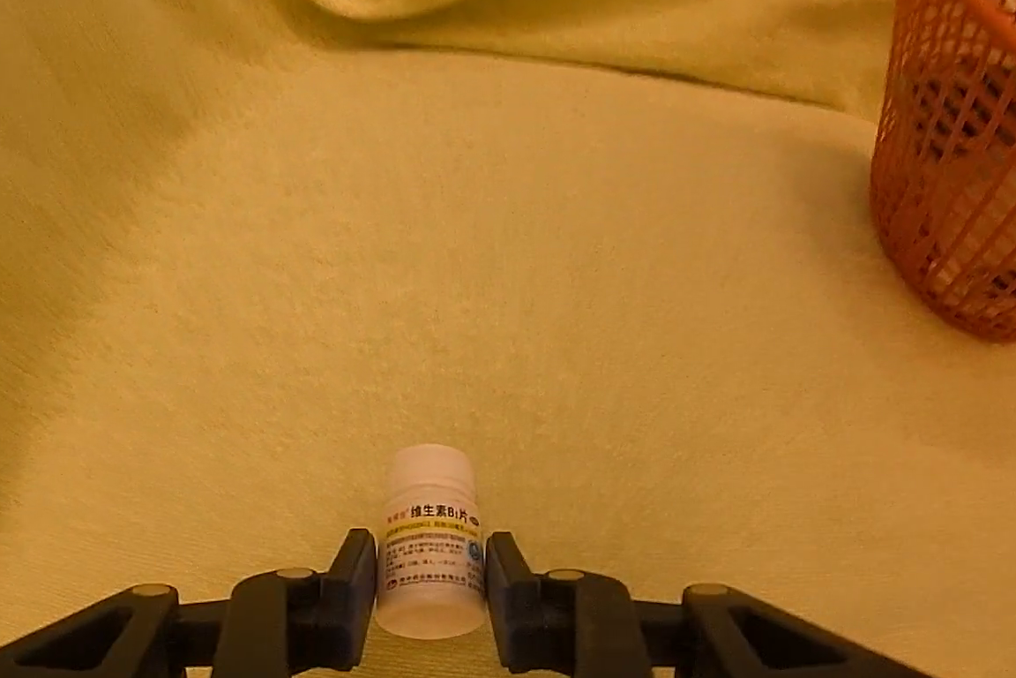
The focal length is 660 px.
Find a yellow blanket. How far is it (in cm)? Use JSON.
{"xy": [363, 222], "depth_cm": 24.9}
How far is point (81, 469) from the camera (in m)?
0.19
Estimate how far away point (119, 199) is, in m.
0.27
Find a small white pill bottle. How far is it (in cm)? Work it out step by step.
Position in the image: (429, 531)
Edges: (382, 542), (483, 542)
Span in the image = 483 - 382 = 101 px
Actual span: about 2.2 cm
Distance from the camera = focal length * actual span / span in the image = 660 * 2.2 / 101 = 14.4 cm
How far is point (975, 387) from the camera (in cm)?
18.9
